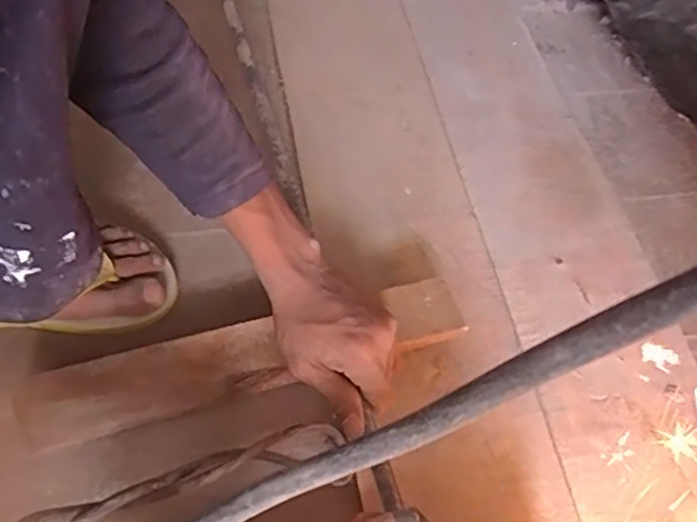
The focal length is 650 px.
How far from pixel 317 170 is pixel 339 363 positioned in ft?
0.82

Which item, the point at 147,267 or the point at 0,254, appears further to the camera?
the point at 147,267

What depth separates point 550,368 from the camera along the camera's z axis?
0.10 metres

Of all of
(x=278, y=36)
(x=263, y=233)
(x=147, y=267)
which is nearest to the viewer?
(x=263, y=233)

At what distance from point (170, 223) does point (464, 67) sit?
1.226ft

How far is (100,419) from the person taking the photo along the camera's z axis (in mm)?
447

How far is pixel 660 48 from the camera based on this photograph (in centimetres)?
67.9

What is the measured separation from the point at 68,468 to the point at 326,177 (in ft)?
1.08

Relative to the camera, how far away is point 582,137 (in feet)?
2.25

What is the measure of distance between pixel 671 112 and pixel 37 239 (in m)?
0.67

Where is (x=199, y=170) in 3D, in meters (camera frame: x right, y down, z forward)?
(-0.095, -0.057, 0.407)

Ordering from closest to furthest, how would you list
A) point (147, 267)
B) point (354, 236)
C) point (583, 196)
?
point (147, 267) < point (354, 236) < point (583, 196)

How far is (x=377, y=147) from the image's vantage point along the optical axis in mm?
638

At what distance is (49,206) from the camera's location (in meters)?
0.31

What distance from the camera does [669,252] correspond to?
0.62 metres

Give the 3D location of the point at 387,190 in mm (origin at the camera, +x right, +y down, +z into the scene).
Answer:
(36, -66, 608)

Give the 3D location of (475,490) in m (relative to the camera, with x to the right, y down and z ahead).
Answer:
(0.089, 0.163, 0.463)

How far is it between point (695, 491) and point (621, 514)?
6.8 cm

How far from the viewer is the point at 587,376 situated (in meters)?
0.53

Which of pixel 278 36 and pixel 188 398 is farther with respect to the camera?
pixel 278 36

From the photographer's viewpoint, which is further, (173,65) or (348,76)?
(348,76)

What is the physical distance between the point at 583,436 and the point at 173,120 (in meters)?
0.37

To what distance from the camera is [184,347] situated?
465 millimetres
